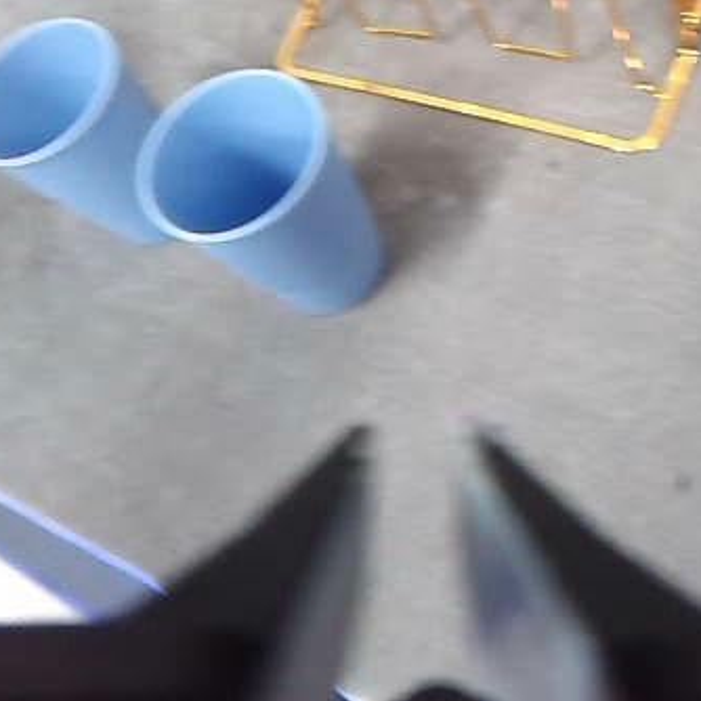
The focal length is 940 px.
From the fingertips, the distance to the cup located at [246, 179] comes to 34.0 cm.
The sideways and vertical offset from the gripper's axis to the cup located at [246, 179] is 8.6 cm to the left and 5.3 cm down.
